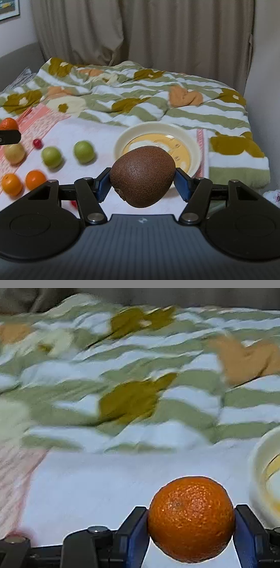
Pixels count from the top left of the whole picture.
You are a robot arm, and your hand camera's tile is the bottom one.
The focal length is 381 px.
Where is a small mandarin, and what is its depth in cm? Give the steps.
Location: (191, 519)
Endpoints: (191, 476), (191, 563)
Size in the image = 563 - 476 = 87 px
True size: about 3.4 cm
Distance from the camera = focal length * true size / size in the image = 381 * 3.4 / 87 = 14.9 cm
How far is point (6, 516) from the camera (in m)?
0.383
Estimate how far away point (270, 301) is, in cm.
150.9
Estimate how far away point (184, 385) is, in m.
0.868
